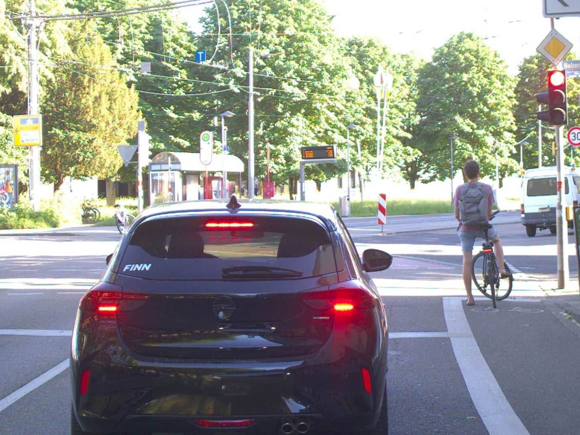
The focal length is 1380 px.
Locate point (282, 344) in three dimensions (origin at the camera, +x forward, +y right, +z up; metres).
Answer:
(6.97, -0.04, -0.64)

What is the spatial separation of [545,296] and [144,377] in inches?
532

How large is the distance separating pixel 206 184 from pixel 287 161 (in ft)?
46.8

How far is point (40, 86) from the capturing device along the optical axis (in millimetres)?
59073

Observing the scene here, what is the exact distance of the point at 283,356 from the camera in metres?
6.93

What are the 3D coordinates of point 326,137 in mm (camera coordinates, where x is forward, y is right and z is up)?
(77901, 2040, 4472)

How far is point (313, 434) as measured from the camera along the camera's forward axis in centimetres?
693

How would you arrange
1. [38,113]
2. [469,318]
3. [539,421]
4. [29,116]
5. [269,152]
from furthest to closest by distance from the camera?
[269,152], [38,113], [29,116], [469,318], [539,421]

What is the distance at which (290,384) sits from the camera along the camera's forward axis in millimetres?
6894

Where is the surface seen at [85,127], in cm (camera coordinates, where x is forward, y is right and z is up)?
(6360, -936, 409)

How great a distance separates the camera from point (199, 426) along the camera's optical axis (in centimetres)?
689

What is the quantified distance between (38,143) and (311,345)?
49986mm

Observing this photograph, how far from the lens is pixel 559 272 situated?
25.0 m

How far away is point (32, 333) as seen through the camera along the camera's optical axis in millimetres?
14299

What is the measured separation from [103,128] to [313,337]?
57.2m

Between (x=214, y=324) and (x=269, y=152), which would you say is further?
(x=269, y=152)

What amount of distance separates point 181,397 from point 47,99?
50.2m

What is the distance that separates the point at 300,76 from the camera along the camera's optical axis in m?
74.5

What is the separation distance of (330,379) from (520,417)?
270 cm

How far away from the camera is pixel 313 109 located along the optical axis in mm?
76907

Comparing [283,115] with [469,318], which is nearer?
[469,318]

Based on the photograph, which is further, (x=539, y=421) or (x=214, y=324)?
(x=539, y=421)

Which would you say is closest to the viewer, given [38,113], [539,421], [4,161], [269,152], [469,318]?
[539,421]
